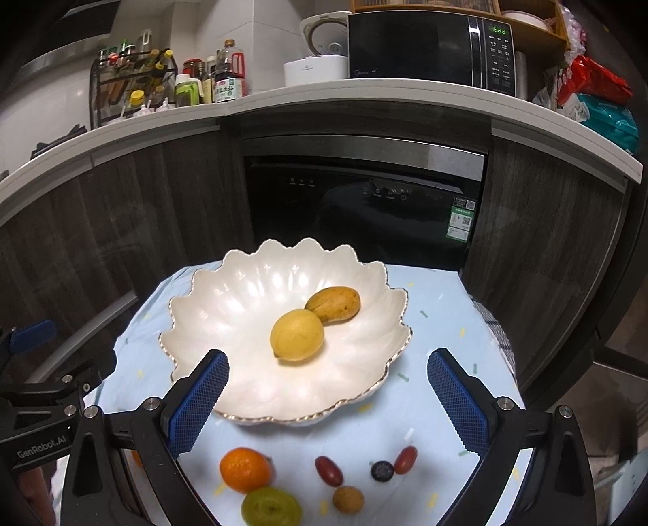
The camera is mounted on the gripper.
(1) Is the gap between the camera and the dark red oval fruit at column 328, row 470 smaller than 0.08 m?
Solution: no
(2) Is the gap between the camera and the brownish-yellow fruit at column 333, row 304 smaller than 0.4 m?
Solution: yes
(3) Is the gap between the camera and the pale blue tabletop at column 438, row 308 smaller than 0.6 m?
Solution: yes
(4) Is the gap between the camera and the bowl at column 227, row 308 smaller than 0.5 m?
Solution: yes
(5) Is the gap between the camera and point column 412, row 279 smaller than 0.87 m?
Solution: yes
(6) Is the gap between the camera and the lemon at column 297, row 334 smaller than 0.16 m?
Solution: no
